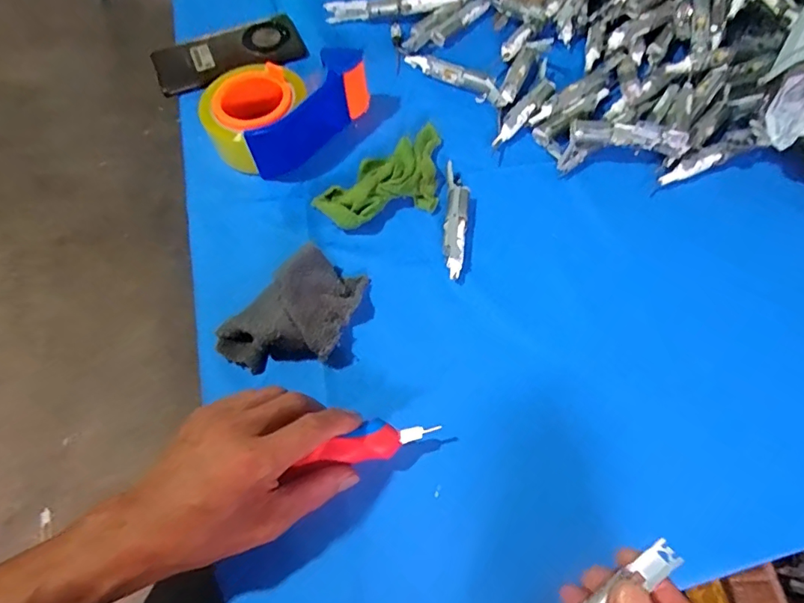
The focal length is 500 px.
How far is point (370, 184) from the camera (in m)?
0.46
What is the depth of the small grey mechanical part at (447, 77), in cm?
54.4
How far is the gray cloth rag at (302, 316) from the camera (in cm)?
41.2
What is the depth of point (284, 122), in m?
0.47
